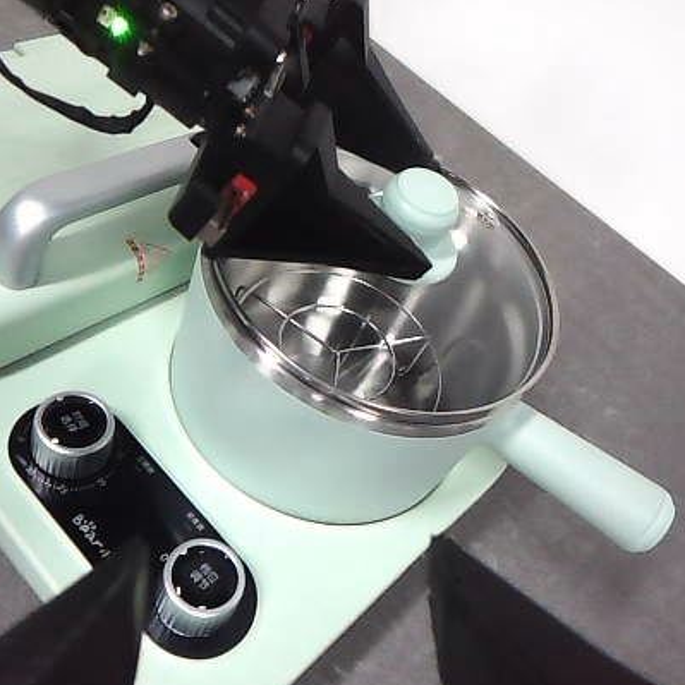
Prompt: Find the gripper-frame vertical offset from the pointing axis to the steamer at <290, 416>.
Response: 2.0 inches down

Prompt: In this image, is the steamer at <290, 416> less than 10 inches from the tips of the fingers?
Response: yes

